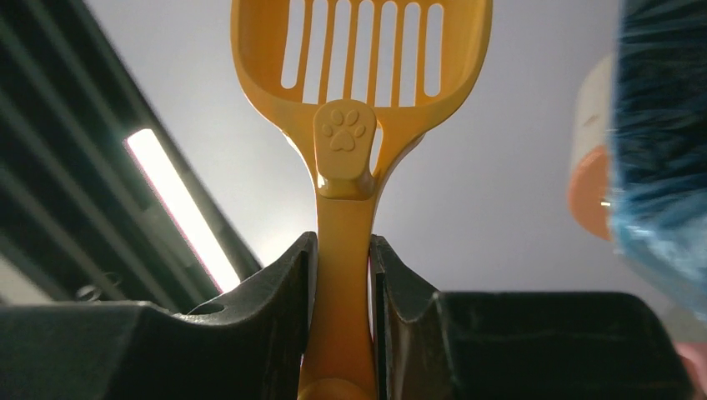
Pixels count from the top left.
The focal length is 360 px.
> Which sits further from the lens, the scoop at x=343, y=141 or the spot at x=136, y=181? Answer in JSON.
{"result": "spot at x=136, y=181"}
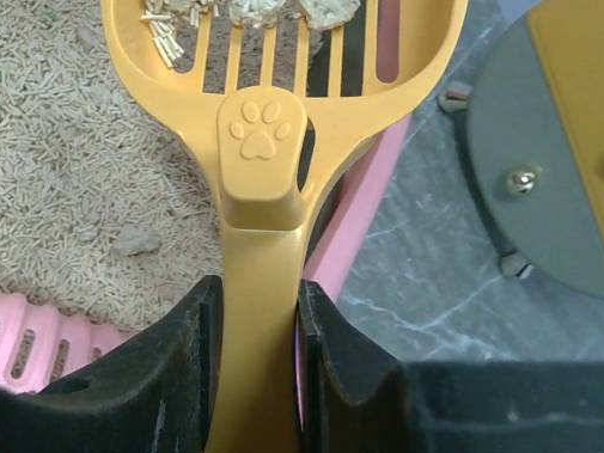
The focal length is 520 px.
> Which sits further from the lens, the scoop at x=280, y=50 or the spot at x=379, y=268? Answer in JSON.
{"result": "spot at x=379, y=268"}
